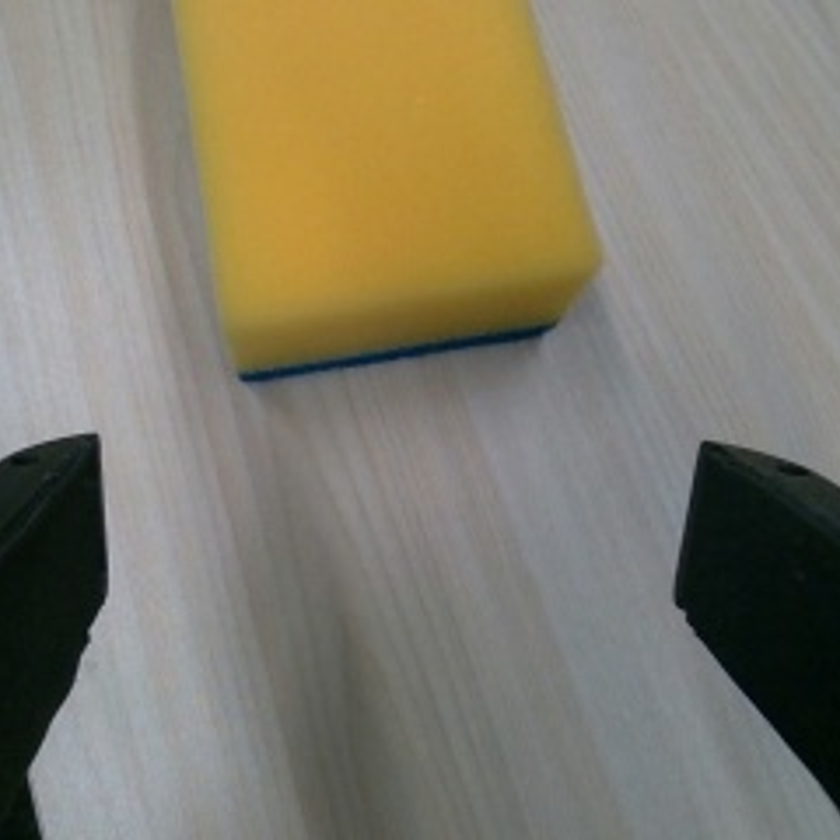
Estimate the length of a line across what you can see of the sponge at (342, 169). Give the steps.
Actual size ≈ 6.7 cm
Opposite edges: (203, 192), (566, 134)
Size in the image = √((566 - 203)² + (192 - 134)²) = 368 px
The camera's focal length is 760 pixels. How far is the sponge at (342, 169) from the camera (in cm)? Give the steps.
Depth = focal length · actual size / size in the image = 760 · 6.7 / 368 = 13.8 cm
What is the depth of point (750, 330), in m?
0.167
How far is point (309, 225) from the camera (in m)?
0.134
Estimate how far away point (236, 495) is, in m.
0.158
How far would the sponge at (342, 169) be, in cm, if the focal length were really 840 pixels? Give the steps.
Depth = focal length · actual size / size in the image = 840 · 6.7 / 368 = 15.3 cm
